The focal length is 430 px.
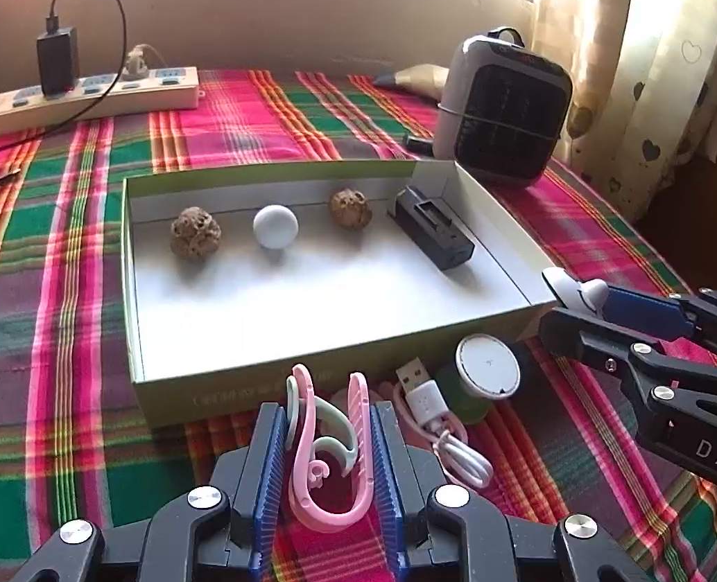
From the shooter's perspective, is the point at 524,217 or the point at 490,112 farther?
the point at 524,217

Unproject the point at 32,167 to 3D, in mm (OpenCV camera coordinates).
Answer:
(-265, -106, 267)

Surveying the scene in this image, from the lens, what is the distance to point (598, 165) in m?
0.847

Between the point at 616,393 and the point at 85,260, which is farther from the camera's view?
the point at 616,393

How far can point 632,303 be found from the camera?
0.554ft

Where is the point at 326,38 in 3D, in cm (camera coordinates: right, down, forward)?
(-4.1, -37.9, 56.0)

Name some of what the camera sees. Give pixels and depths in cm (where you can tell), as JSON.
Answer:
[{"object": "white ball", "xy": [274, 225], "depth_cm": 23.9}, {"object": "round white-lidded tin", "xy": [488, 366], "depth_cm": 18.4}, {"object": "open white box", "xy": [325, 334]}, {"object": "black battery charger", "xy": [433, 227], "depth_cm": 27.4}, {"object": "white USB cable", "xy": [436, 425]}]

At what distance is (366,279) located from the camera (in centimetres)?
25.1

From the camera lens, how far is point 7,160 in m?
0.269

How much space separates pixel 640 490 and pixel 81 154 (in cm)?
46.7

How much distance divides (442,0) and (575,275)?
0.514m

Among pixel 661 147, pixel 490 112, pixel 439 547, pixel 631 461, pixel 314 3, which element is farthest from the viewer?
pixel 661 147

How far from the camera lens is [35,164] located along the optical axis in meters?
0.271

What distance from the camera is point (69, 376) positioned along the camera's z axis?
16.2 centimetres

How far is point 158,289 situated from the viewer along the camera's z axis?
20.9 cm

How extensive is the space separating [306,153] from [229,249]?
0.145 meters

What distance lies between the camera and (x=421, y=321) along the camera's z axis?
0.780ft

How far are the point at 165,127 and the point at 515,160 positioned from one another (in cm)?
32.0
